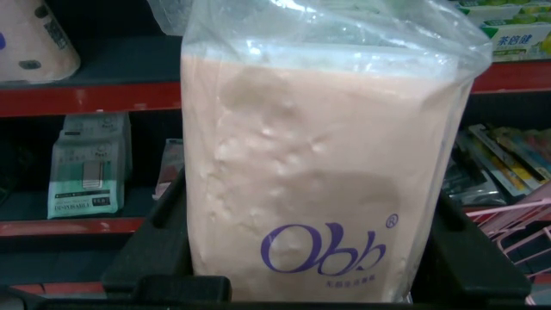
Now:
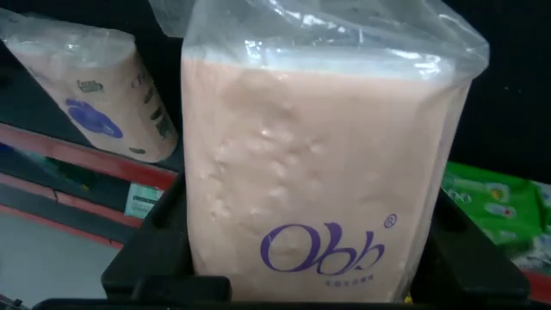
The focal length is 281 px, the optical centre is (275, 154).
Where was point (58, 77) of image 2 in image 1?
out of view
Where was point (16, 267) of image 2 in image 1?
out of view
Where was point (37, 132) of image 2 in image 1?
out of view
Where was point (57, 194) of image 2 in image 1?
out of view
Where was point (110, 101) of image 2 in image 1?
out of view
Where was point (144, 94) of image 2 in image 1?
out of view
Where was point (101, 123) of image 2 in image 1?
out of view
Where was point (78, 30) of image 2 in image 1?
out of view
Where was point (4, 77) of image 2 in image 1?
out of view
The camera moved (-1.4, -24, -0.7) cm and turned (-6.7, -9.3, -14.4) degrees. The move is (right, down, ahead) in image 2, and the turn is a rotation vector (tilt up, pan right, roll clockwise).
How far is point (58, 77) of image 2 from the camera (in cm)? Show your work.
Same point in image 1: out of view, so can't triangulate
Depth by eye: about 33.6 cm
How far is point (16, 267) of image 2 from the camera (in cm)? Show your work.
Same point in image 1: out of view, so can't triangulate
Depth by eye: about 125.6 cm
